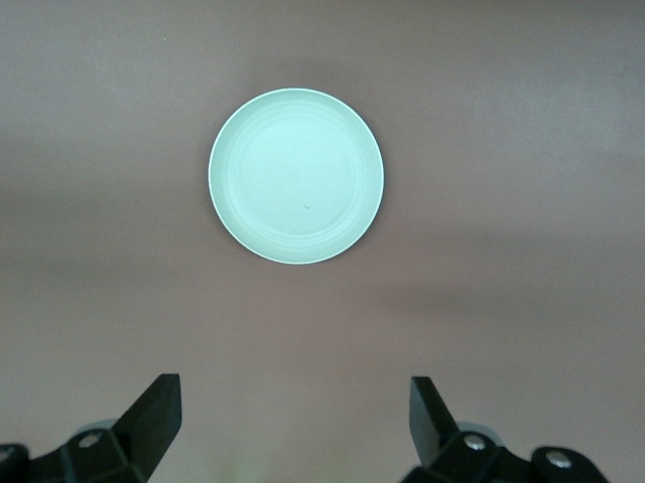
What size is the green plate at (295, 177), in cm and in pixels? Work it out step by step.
True size ≈ 22.8 cm
Edge pixels: (296, 89), (296, 264)
Size in the image = 264 - 89 = 175 px
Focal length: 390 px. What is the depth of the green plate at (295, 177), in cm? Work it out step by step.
Distance from the camera = focal length × true size / size in the image = 390 × 22.8 / 175 = 50.8 cm
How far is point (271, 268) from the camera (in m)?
0.56
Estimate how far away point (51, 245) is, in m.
0.55
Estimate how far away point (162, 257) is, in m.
0.55
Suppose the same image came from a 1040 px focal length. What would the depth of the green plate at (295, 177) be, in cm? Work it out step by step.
Distance from the camera = focal length × true size / size in the image = 1040 × 22.8 / 175 = 135.5 cm
